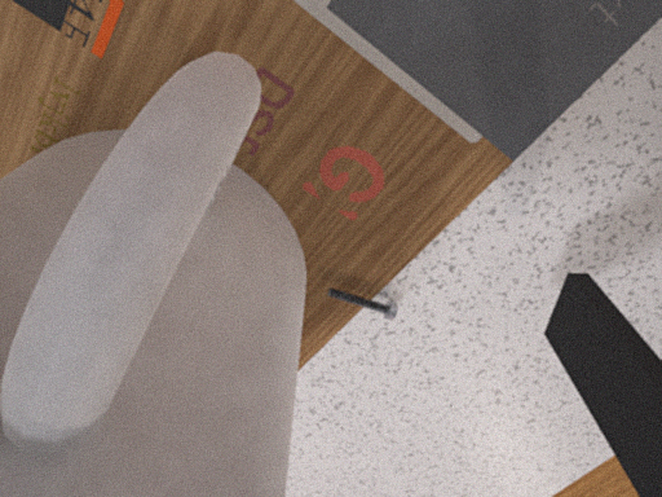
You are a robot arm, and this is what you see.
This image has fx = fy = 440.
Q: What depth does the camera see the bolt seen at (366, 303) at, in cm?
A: 13.5 cm
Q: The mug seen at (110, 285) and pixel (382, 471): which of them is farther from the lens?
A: pixel (382, 471)
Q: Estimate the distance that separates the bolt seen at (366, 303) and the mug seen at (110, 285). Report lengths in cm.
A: 10.4 cm
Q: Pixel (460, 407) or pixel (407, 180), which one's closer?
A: pixel (407, 180)
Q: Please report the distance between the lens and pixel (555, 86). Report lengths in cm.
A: 10.2 cm
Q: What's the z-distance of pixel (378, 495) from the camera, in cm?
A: 20.9 cm
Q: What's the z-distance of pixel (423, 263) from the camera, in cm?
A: 13.2 cm
